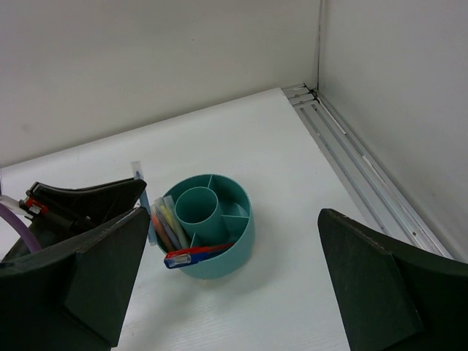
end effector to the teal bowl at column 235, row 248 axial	3.8 in
